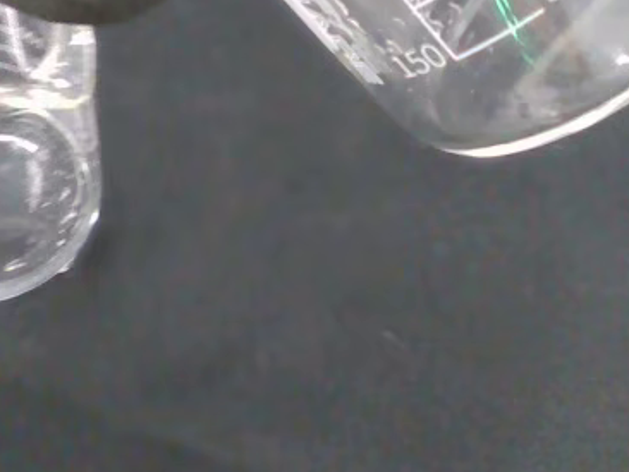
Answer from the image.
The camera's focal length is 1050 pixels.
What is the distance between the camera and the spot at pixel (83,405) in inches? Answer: ~10.0 inches
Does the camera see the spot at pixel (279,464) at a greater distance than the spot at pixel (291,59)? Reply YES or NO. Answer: NO
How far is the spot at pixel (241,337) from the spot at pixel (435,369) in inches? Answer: ~2.0 inches
